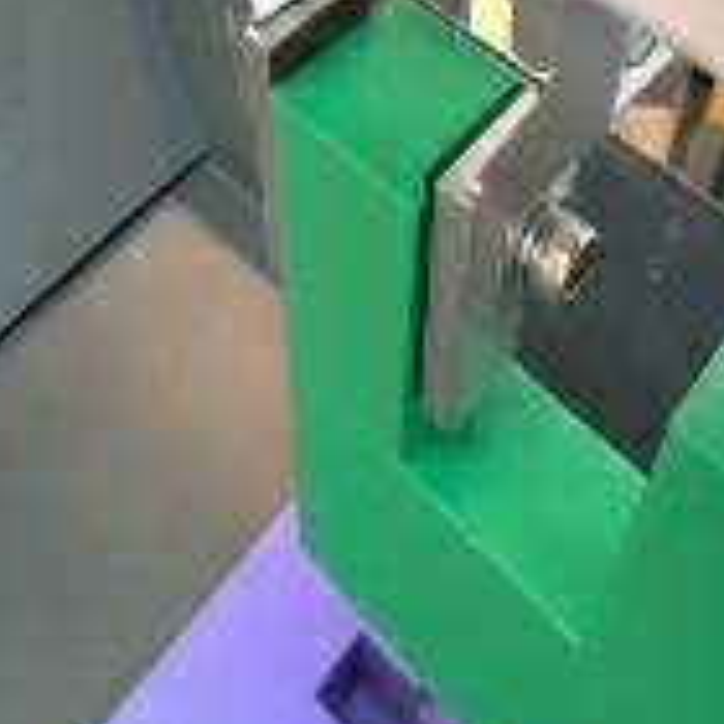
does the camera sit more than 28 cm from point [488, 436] no
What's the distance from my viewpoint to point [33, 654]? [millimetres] 425 mm
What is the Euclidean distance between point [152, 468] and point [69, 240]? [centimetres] 15.1 cm
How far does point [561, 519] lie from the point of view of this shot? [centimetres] 14.7 cm
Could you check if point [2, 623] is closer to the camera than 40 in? yes
